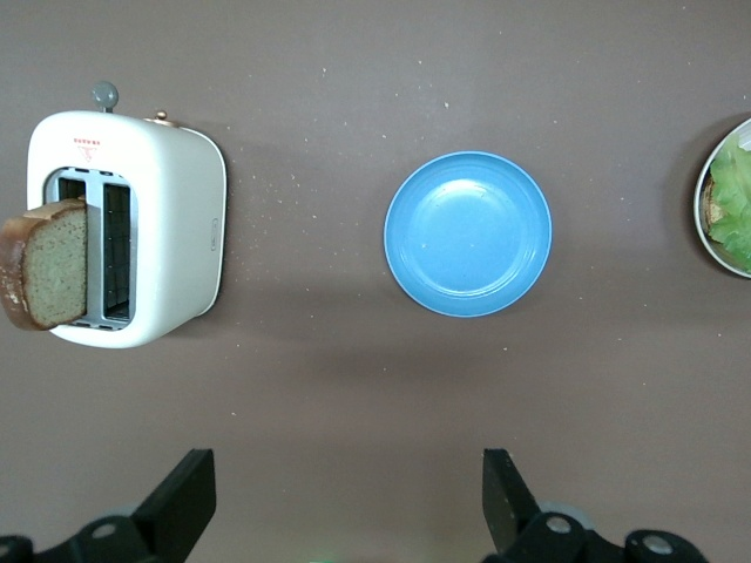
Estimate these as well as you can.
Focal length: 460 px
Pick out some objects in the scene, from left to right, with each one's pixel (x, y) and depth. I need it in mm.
bread slice: [44, 249], 371 mm
white toaster: [154, 191], 410 mm
blue plate: [468, 233], 557 mm
bread slice: [714, 212], 525 mm
white plate: [714, 246], 536 mm

